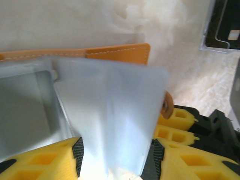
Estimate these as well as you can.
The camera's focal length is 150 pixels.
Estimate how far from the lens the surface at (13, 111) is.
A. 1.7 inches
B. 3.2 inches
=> B
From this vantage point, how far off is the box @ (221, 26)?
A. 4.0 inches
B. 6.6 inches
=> B
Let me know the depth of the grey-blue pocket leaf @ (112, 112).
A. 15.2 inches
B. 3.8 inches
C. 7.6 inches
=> B
